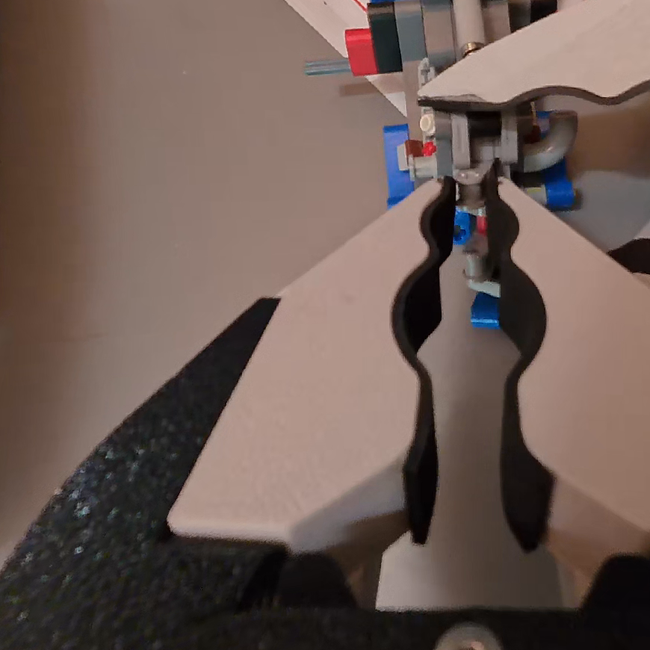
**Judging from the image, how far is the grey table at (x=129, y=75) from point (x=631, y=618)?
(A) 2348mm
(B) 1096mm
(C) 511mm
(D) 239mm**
(D)

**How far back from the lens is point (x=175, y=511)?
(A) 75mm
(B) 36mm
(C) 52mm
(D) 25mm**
(A)

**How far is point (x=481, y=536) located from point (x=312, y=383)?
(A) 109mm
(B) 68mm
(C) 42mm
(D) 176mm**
(A)

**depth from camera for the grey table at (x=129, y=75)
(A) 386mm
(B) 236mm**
(B)

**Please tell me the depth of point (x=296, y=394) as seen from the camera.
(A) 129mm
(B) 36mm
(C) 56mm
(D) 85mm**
(D)

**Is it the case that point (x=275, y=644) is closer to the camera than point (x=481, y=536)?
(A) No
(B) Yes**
(B)

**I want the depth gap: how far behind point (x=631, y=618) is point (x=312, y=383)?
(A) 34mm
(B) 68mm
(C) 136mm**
(A)

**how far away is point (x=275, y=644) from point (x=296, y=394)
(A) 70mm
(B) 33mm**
(B)

